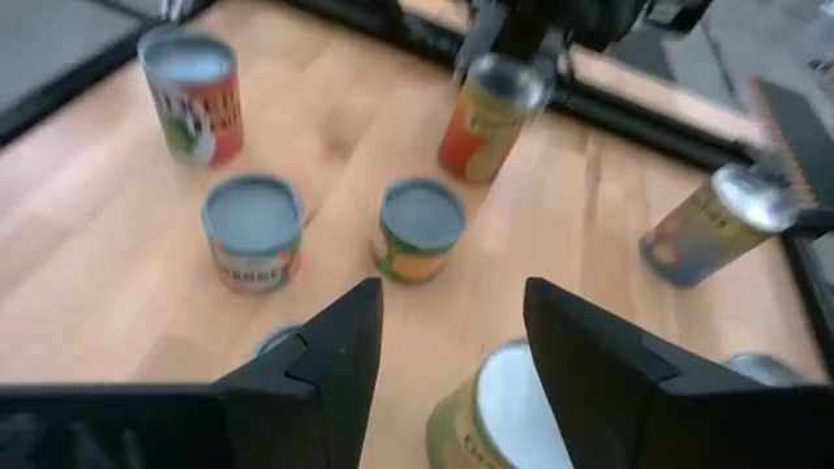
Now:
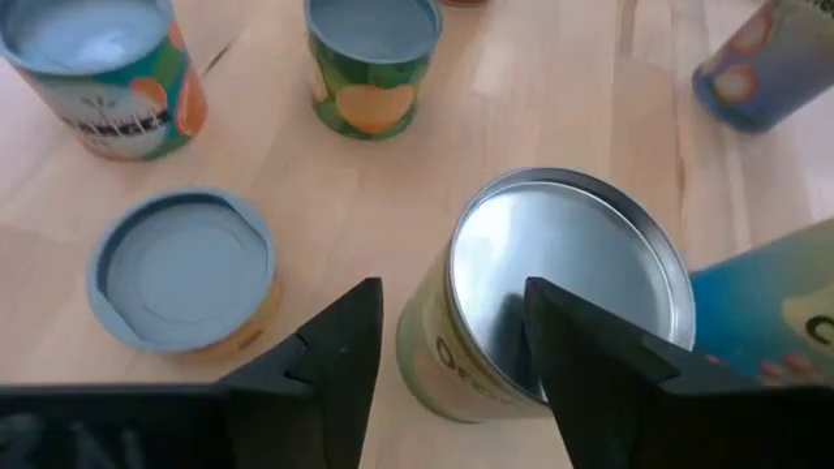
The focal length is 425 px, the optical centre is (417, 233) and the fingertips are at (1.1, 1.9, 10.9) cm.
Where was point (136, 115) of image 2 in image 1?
[269, 268]
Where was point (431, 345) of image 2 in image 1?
[461, 440]
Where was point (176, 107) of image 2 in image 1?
[292, 261]
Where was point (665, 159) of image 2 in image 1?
[620, 304]
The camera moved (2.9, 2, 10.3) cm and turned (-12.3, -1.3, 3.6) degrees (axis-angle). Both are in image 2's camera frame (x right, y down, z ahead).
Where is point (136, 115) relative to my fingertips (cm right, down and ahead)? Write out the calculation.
In image 1: (269, 268)
Lens distortion: small
With the camera's turn undone = (269, 268) rotated by (12.3, 1.3, -3.6) degrees = (279, 185)
Disparity in x = 279 - 136 = 143 px
Pixels from centre = 279 - 417 = -138 px
Depth = (focal length * move right - pixels from centre * move ahead) / disparity = (425 * 2.9 - (-138) * 10.3) / 143 = (1232.5 - (-1421.4)) / 143 = 2653.9 / 143 = 18.6 cm
Right of the camera: about -12.5 cm
Down from the camera: about -5.2 cm
Offset = (right, down, depth) - fingertips = (-12.5, -5.2, 18.6) - (1.1, 1.9, 10.9) = (-13.6, -7.1, 7.7) cm
Between the fingers? no
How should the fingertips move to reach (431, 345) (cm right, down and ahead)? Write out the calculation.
In image 1: (461, 440)
Lens distortion: small
With the camera's turn undone = (461, 440) rotated by (12.3, 1.3, -3.6) degrees = (476, 334)
Disparity in x = 476 - 431 = 45 px
Pixels from centre = 476 - 417 = 59 px
Depth = (focal length * move right - pixels from centre * move ahead) / disparity = (425 * 2.9 - 59 * 10.3) / 45 = (1232.5 - 607.7) / 45 = 624.8 / 45 = 13.9 cm
Right of the camera = (x - centre x) * depth / focal length = (431 - 417) * 13.9 / 425 = 0.5 cm
Down from the camera = (y - centre y) * depth / focal length = (345 - 233) * 13.9 / 425 = 3.7 cm
Offset = (right, down, depth) - fingertips = (0.5, 3.7, 13.9) - (1.1, 1.9, 10.9) = (-0.6, 1.8, 3.0) cm
Between the fingers? no
